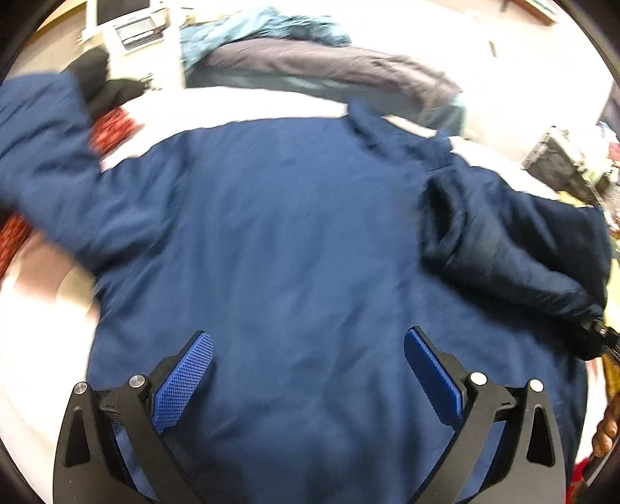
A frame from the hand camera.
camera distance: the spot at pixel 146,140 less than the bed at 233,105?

yes

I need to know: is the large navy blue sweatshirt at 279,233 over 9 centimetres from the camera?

yes

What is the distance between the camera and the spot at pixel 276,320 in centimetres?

15.2 centimetres

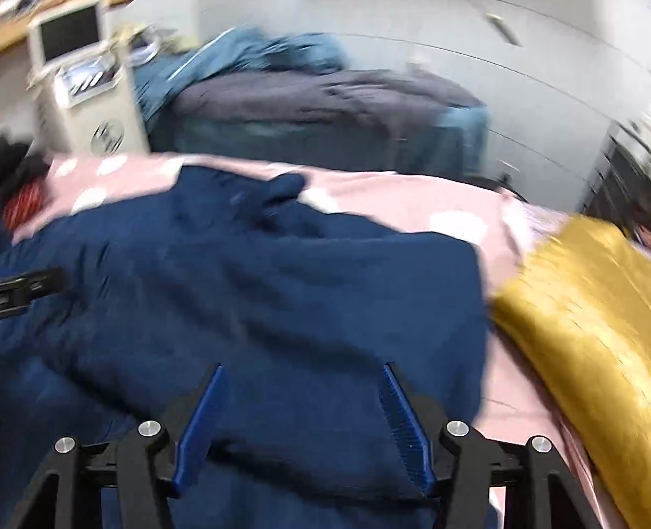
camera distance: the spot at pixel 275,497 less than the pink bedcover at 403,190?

yes

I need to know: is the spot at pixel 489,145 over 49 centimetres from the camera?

yes

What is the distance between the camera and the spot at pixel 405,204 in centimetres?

40.9 centimetres

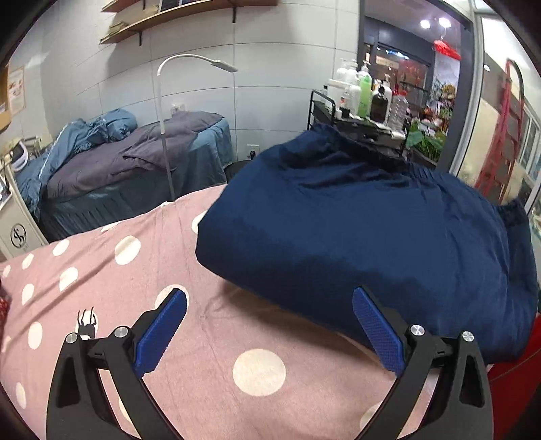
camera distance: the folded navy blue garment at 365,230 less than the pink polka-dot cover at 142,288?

yes

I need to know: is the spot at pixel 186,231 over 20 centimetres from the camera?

yes

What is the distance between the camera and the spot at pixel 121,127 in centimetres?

100.2 centimetres

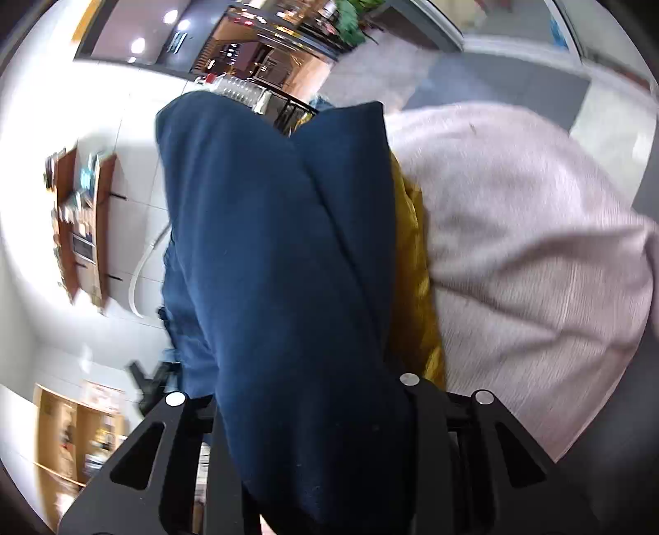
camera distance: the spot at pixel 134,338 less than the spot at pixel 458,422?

no

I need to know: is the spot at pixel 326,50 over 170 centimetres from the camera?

yes

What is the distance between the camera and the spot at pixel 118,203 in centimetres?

104.8 centimetres

